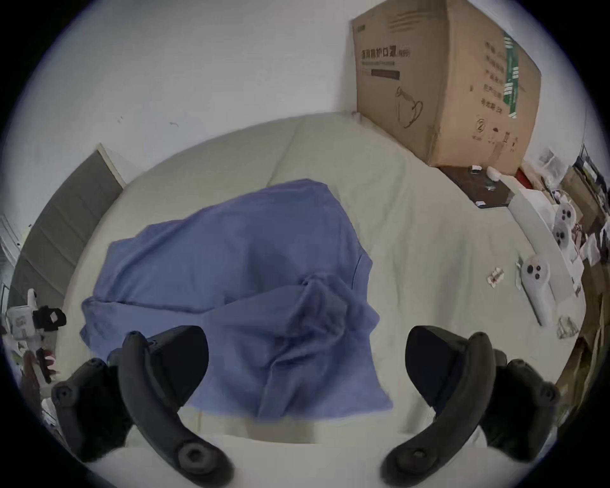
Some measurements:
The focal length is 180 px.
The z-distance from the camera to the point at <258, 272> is 0.228 m.
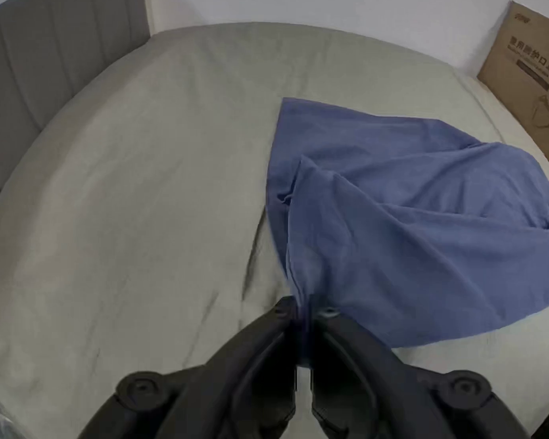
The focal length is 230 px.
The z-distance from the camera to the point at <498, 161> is 0.254 m.
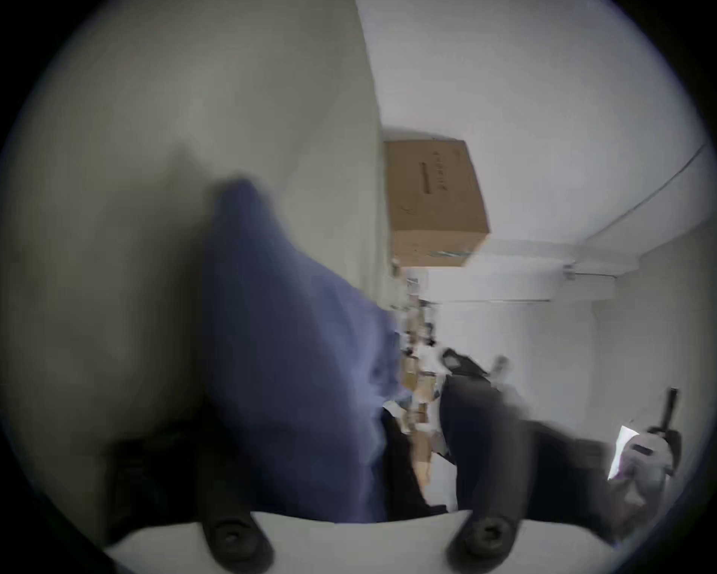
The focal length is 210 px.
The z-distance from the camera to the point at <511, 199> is 1.336 m.
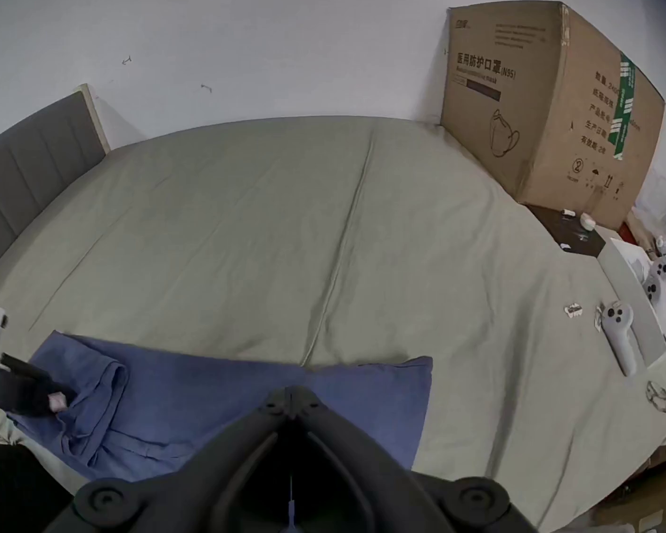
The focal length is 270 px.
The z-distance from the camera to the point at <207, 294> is 0.315 m.
